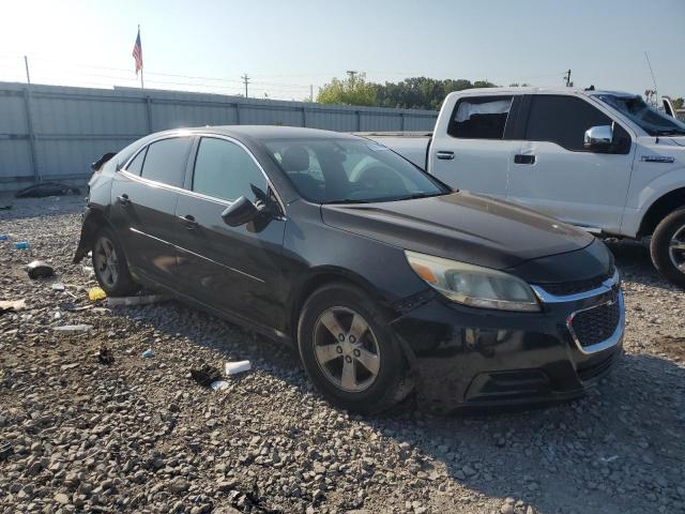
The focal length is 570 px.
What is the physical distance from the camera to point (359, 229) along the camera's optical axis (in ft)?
10.7

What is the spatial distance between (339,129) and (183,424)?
71.9 feet

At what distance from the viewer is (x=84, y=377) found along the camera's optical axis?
3.80 m

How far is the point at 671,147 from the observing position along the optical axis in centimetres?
582

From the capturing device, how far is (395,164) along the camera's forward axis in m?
4.59

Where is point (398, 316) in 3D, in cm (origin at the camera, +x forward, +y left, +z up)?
(294, -29, -31)

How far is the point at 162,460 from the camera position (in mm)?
2877

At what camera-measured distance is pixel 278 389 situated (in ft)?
12.0

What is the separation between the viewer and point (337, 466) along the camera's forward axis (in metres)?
2.85

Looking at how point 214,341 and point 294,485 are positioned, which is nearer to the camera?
point 294,485

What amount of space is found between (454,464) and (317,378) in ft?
3.12

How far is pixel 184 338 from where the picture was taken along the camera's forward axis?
4.49 meters

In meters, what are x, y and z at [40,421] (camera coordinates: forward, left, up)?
(3.23, 1.71, -0.93)

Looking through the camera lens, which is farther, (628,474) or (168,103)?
(168,103)

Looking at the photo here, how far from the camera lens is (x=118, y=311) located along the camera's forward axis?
16.9 feet

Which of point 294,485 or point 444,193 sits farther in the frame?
point 444,193

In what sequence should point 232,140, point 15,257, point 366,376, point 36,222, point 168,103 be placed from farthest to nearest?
point 168,103
point 36,222
point 15,257
point 232,140
point 366,376

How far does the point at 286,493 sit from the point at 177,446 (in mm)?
721

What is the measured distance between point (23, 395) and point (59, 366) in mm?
426

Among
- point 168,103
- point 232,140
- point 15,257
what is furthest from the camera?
point 168,103

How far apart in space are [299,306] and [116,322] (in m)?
2.16

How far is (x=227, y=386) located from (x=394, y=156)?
2.29 m

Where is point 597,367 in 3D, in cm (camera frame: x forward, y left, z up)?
(308, -138, -60)
